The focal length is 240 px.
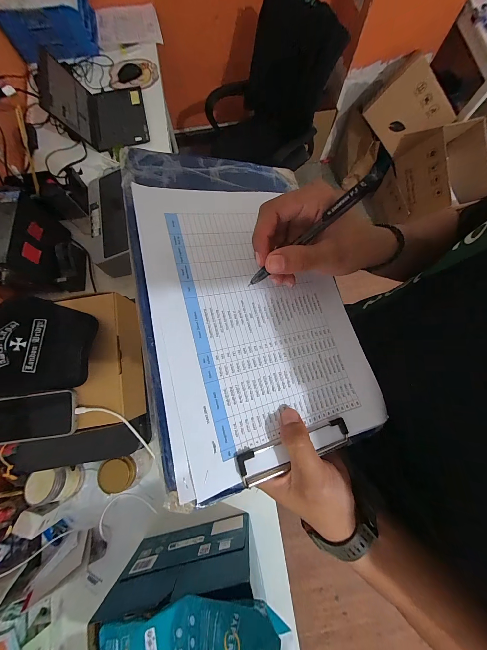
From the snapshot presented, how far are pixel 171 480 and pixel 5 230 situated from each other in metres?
0.869

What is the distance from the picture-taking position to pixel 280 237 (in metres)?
0.263

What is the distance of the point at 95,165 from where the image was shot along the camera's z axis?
950 millimetres

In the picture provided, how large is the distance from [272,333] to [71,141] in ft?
4.218

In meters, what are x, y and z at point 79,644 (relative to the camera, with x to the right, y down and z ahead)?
(-0.419, 0.815, 0.613)

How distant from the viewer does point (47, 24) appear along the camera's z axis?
0.968m

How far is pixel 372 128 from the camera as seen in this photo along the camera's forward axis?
1.376 metres

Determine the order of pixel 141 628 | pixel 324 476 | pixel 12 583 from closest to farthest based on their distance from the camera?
pixel 324 476 → pixel 141 628 → pixel 12 583

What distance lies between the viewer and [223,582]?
0.460 m

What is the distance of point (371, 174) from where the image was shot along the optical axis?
1479mm

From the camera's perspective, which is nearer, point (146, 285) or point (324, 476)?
point (324, 476)

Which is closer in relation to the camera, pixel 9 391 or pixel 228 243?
pixel 228 243

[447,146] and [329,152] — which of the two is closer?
[447,146]

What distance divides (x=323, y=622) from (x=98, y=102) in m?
2.517

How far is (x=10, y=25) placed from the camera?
0.948 m

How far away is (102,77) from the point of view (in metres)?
1.072

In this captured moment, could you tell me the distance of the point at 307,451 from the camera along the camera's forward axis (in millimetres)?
198

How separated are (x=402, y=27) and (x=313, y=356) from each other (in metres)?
1.874

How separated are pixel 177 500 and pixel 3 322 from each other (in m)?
0.481

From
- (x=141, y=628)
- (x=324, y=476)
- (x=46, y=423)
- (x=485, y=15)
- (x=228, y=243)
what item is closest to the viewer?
(x=324, y=476)

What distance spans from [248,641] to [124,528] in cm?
46.4

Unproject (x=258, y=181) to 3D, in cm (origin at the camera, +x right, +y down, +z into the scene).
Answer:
(1.9, -18.6, 31.3)

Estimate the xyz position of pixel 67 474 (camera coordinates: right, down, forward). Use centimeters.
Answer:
(-44.7, 37.9, 61.1)
